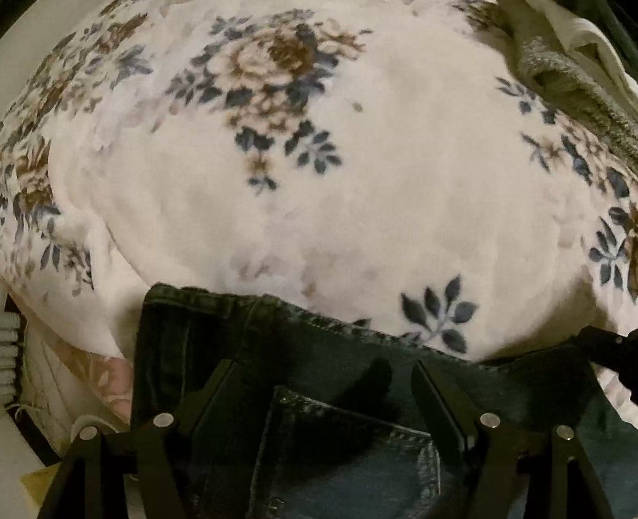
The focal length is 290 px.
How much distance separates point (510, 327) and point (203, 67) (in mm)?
328

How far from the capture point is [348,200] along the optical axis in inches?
6.79

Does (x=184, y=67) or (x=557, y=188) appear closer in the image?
(x=557, y=188)

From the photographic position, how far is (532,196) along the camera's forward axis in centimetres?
16.9

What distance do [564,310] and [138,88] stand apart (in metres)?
0.427

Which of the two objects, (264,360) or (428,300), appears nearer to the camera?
(264,360)

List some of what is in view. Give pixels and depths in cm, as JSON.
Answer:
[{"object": "floral blanket", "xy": [323, 181], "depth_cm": 17.5}]

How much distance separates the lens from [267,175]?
6.89 inches

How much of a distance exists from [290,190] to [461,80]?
191 mm

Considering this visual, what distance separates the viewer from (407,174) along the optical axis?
0.175m

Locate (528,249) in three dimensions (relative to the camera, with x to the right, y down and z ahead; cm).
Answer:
(15.0, -1.1, 16.2)

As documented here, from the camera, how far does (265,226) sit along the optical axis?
169mm

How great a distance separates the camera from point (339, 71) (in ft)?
0.647

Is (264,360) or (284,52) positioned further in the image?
(284,52)

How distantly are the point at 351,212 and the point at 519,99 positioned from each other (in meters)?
0.220

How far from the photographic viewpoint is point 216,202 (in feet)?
0.562

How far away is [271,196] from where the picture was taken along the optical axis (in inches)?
6.80

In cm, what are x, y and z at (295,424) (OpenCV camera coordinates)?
(-1.2, 7.8, 11.7)
